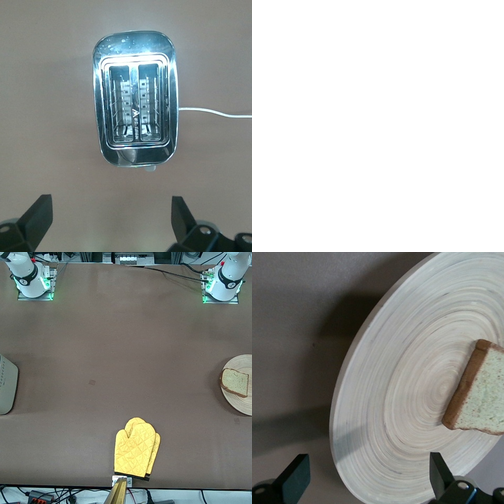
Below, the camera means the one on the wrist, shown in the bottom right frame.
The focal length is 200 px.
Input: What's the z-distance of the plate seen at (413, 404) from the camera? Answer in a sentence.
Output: The plate seen at (413, 404) sits 227 mm from the camera.
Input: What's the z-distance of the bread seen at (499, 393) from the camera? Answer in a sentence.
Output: The bread seen at (499, 393) sits 257 mm from the camera.
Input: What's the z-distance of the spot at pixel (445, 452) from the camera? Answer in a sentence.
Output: The spot at pixel (445, 452) sits 287 mm from the camera.
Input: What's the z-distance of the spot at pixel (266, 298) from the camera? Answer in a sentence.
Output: The spot at pixel (266, 298) sits 133 mm from the camera.
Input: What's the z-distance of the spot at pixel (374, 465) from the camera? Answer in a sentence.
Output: The spot at pixel (374, 465) sits 207 mm from the camera.
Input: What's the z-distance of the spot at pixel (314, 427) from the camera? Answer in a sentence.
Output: The spot at pixel (314, 427) sits 188 mm from the camera.
